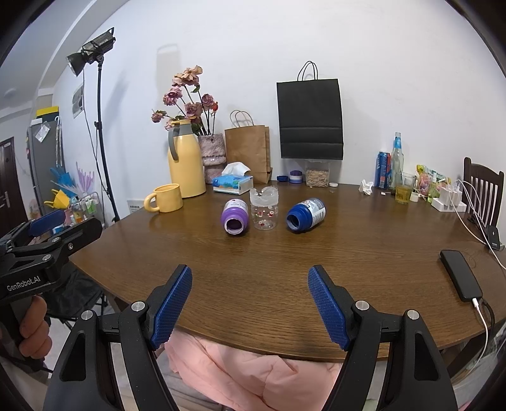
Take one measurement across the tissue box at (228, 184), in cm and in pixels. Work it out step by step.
True span: about 16.3 cm
Edge pixels: (212, 184), (253, 185)
Apparent span = sqrt((253 - 212)^2 + (185 - 184)^2) = 41 px
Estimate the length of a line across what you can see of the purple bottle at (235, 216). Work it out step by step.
True span: about 6.1 cm
Edge pixels: (221, 216), (248, 216)
Apparent span = 248 - 221 = 27 px
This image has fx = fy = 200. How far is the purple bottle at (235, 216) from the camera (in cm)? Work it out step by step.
Distance = focal length * true span / apparent span = 200 * 6.1 / 27 = 45.2 cm
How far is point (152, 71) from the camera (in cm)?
85.9
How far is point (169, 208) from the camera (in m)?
0.609
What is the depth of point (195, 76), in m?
0.568
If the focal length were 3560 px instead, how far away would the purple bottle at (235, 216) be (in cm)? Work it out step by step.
Distance = focal length * true span / apparent span = 3560 * 6.1 / 27 = 804.3 cm
